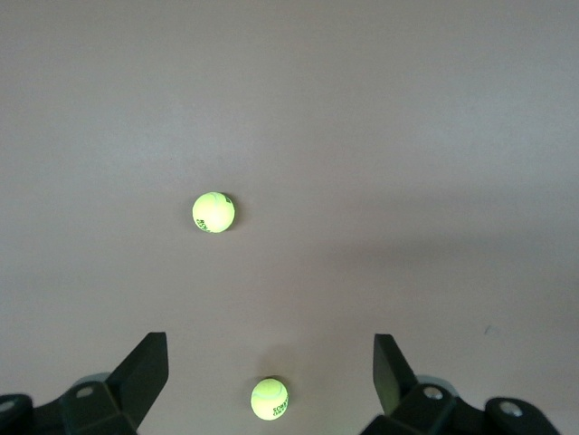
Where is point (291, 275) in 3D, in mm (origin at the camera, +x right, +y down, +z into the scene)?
(-1, 97, 639)

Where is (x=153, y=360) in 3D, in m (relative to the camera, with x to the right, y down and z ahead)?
(-0.056, 0.055, 0.139)

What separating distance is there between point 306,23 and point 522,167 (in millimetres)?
445

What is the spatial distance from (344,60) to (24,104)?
0.547 m

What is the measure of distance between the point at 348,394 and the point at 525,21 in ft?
2.378

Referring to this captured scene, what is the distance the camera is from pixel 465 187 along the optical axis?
61.3 centimetres

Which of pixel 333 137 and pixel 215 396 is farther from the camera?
pixel 215 396

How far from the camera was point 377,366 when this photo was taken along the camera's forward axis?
16.5 centimetres

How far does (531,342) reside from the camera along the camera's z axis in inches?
25.92

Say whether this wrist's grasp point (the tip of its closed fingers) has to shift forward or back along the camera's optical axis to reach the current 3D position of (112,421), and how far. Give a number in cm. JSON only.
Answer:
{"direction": "back", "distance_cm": 7.6}

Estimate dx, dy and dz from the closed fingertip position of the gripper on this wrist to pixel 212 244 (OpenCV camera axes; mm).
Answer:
(-134, -21, 466)

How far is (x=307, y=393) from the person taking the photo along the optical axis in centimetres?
67.7

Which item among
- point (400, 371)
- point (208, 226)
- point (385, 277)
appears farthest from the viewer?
point (385, 277)

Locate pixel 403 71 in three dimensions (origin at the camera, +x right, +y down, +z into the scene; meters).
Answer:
(0.187, -0.251, 0.583)

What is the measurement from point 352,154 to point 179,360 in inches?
19.70

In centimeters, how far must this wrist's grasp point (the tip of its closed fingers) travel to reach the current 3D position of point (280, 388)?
53.4

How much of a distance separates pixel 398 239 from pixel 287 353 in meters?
0.298

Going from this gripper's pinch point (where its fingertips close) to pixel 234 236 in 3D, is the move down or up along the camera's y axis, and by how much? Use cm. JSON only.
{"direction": "up", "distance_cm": 3.6}

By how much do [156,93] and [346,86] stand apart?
32.2cm

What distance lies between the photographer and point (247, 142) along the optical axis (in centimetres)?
60.2

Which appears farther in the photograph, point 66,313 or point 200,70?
point 66,313

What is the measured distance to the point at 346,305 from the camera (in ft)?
2.126

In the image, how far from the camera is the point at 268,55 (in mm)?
579

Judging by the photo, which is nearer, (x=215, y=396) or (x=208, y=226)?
(x=208, y=226)

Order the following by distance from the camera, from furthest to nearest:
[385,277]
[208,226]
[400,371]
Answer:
[385,277], [208,226], [400,371]

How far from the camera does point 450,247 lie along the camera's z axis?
0.630 m

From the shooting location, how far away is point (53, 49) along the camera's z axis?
22.79 inches
